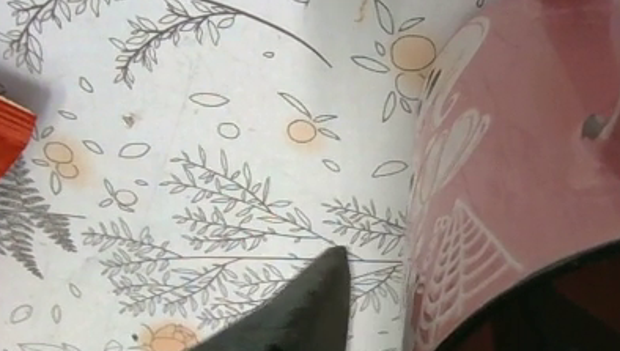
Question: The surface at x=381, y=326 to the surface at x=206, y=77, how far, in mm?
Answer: About 108 mm apart.

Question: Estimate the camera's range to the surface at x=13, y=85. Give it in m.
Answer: Somewhere near 0.219 m.

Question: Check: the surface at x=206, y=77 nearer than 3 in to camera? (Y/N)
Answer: N.

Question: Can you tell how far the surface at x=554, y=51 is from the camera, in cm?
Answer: The depth is 12.7 cm.

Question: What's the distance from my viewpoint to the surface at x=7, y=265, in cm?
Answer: Estimated at 25.8 cm.

